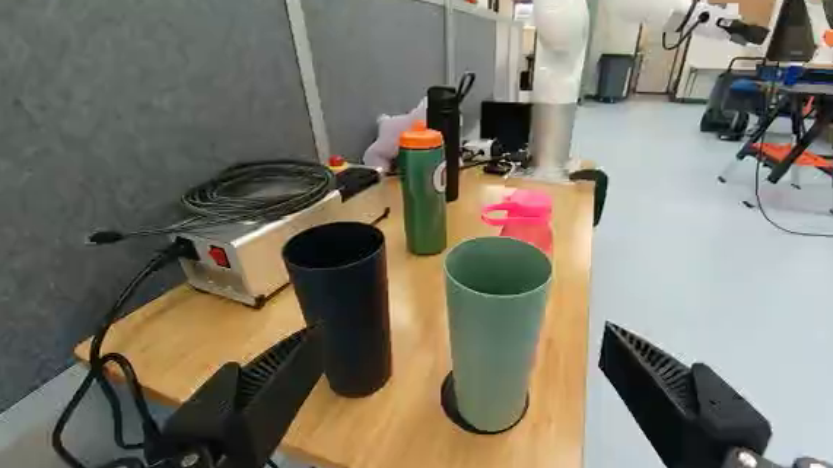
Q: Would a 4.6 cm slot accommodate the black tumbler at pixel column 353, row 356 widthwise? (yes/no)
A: No
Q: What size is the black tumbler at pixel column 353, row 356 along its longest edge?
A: 17.5 cm
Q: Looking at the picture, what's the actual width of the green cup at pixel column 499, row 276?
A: 7.1 cm
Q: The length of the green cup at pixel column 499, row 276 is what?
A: 18.0 cm
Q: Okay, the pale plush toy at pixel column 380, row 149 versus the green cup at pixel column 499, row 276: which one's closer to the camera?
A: The green cup
